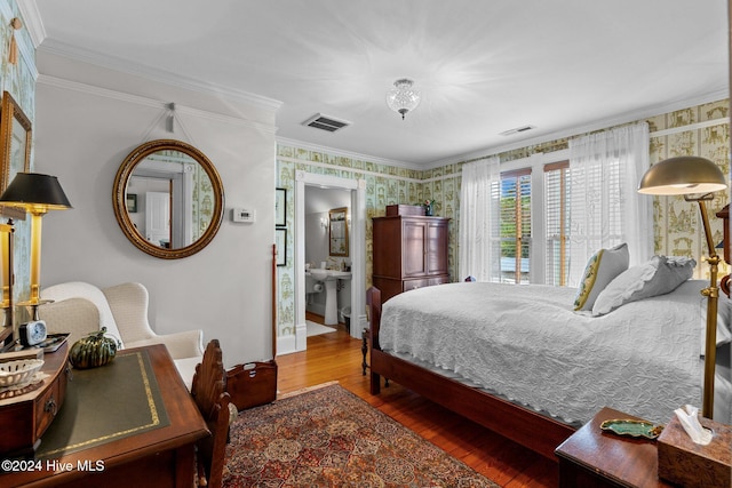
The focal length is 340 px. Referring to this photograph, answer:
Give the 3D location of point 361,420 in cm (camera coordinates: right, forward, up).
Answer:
(-3, 252, -130)

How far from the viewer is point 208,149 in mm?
2842

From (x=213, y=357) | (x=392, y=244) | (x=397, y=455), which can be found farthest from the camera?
(x=392, y=244)

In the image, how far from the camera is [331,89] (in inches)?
112

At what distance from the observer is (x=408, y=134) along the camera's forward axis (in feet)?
13.1

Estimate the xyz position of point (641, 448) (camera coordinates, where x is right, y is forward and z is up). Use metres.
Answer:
(0.84, 1.05, -0.63)

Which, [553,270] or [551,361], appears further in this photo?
[553,270]

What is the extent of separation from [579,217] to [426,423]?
2730 mm

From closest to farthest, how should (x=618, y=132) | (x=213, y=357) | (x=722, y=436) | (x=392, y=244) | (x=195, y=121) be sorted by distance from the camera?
1. (x=722, y=436)
2. (x=213, y=357)
3. (x=195, y=121)
4. (x=618, y=132)
5. (x=392, y=244)

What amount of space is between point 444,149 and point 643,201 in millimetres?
2275

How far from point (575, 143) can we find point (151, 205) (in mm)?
4155

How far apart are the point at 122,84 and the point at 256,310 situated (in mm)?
2021

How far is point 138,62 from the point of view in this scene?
8.04ft

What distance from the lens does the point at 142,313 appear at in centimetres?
237

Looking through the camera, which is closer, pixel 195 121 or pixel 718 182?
pixel 718 182

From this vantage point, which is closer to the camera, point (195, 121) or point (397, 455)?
point (397, 455)

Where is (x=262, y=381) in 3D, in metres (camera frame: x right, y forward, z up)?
(-0.82, 2.72, -1.09)

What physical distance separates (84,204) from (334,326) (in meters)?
3.86

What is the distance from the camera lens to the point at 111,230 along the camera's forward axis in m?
2.46

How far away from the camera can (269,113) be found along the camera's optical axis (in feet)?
10.3

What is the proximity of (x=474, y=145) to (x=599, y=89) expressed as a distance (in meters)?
1.74

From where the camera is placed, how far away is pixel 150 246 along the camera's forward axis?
8.43 ft

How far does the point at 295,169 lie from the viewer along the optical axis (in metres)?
4.34
